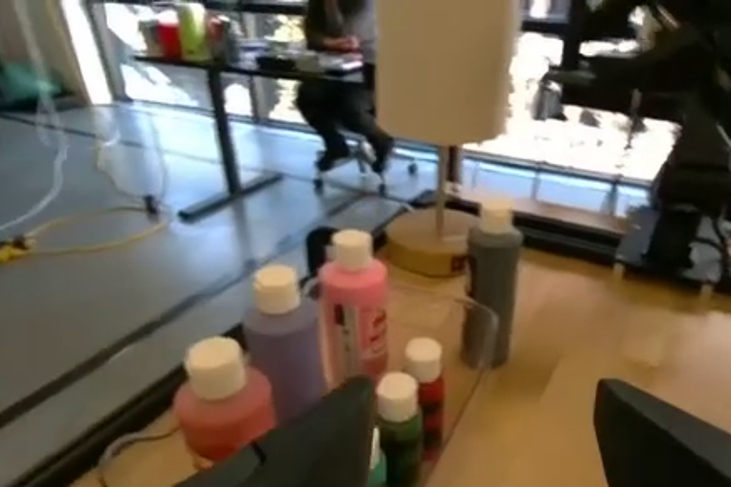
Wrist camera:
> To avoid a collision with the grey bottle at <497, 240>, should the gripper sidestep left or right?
left
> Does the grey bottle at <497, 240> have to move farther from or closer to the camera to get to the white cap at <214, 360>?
closer
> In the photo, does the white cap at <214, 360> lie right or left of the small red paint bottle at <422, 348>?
left
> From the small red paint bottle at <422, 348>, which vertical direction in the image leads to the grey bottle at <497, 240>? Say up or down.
up
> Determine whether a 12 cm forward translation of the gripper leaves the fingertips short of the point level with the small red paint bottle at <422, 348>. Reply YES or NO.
YES
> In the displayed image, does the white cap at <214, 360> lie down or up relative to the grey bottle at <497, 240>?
down
